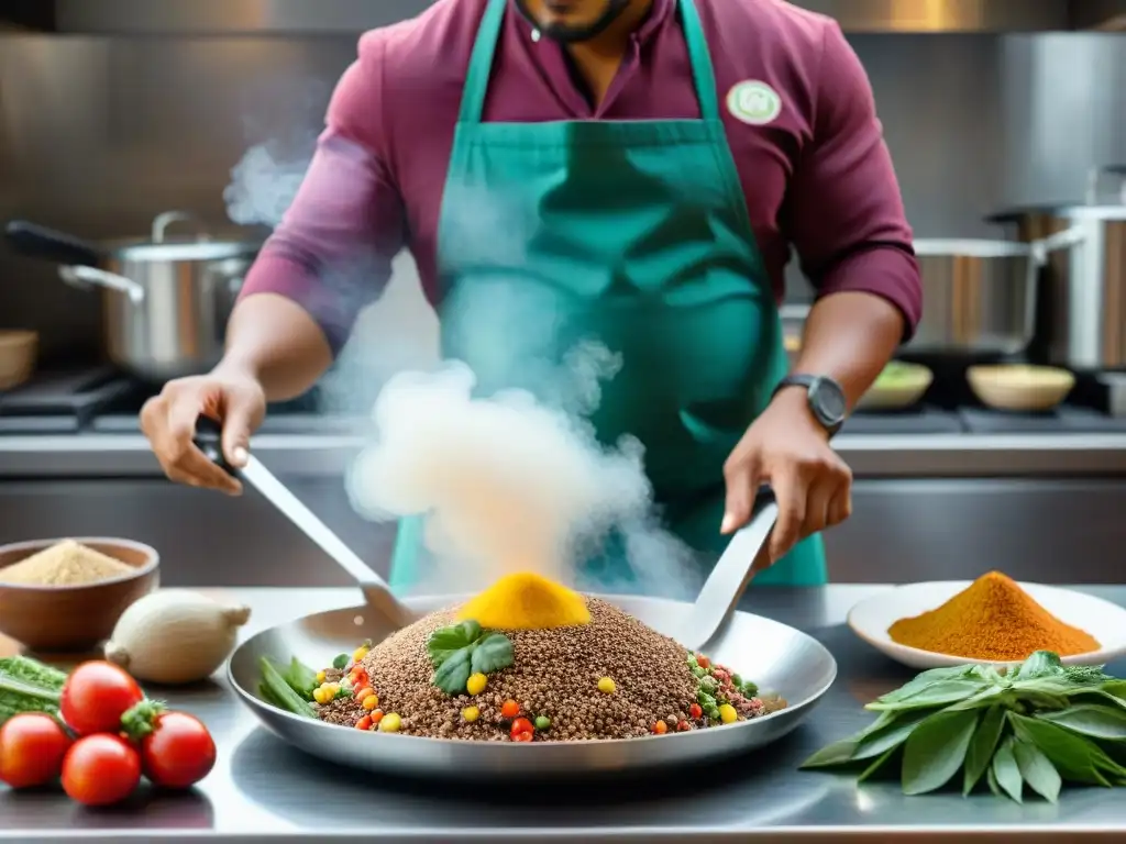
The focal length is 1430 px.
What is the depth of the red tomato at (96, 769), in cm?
111.3
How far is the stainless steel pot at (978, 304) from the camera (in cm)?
315.8
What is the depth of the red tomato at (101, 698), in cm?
115.4
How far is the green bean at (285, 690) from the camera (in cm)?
129.4
